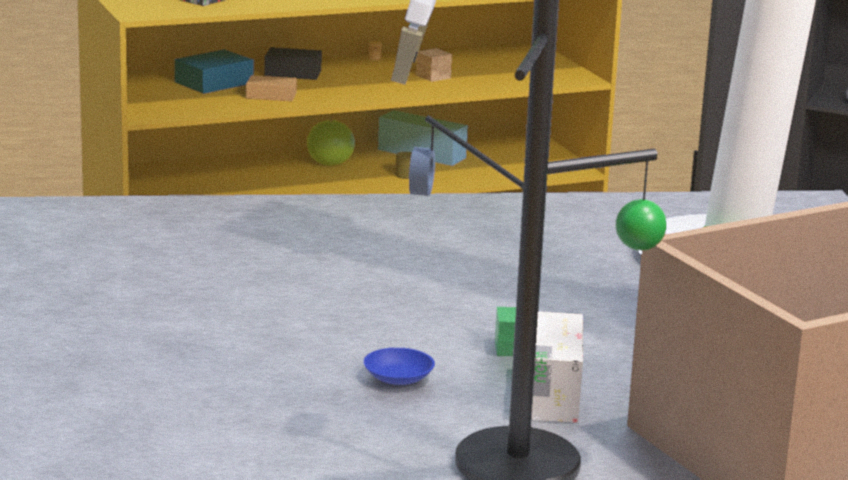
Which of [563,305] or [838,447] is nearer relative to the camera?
[838,447]

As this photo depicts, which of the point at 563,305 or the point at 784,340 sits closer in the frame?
the point at 784,340

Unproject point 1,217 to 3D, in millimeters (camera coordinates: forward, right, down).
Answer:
(2619, -575, -31)

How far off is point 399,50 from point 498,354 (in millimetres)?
404

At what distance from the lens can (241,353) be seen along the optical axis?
2.24 m

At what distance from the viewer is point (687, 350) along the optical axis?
77.95 inches

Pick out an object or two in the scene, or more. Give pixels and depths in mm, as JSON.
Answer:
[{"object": "box", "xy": [558, 367], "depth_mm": 2079}, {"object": "bowl", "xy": [399, 365], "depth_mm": 2213}]

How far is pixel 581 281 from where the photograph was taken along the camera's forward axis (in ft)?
8.15

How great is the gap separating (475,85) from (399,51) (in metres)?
0.91

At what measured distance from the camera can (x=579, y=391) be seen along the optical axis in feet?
6.85

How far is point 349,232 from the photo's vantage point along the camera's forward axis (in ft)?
8.58

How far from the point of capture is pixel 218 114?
307.1 cm

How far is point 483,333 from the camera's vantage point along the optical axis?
7.604 feet

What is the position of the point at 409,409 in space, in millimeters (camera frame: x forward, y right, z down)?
(2118, -16, 187)

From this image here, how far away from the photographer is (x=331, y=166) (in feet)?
11.03

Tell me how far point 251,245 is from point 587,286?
1.479ft

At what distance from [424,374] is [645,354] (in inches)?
10.33

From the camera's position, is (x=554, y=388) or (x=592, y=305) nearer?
(x=554, y=388)
